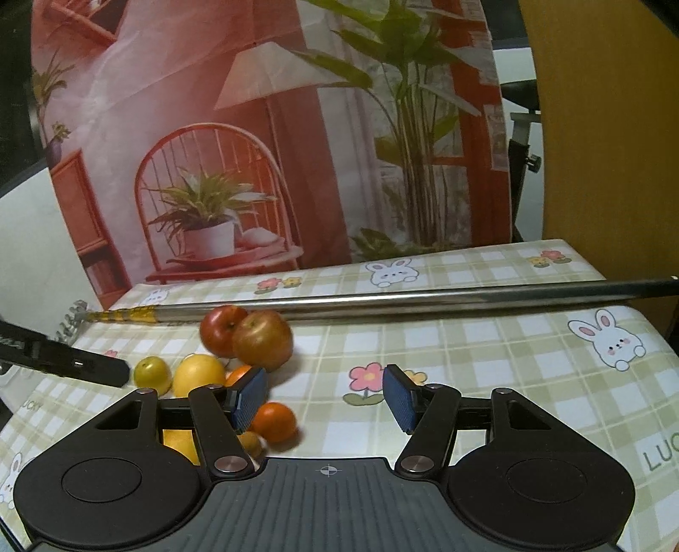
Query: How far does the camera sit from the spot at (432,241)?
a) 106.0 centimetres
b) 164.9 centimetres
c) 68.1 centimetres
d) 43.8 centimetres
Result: c
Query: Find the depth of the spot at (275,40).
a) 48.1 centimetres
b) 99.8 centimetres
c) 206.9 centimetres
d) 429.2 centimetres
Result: a
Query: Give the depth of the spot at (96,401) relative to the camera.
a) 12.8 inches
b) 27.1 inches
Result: a
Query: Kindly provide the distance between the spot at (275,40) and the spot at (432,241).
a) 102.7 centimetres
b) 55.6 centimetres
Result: b
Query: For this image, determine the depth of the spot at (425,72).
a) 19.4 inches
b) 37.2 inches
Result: a
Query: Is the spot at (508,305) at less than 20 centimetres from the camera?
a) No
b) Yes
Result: a
